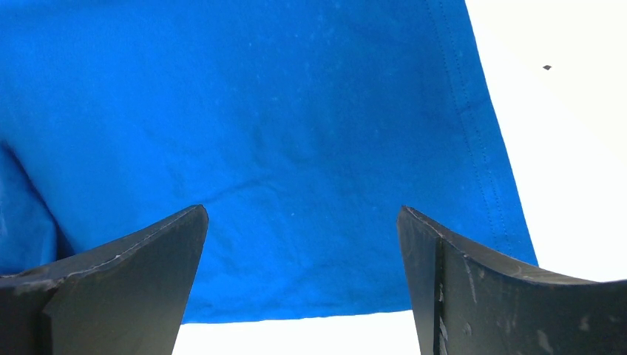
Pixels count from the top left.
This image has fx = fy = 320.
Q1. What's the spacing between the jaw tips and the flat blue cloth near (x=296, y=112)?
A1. 0.090 metres

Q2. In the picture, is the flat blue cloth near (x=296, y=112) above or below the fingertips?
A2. above

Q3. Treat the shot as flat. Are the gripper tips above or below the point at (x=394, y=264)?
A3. above

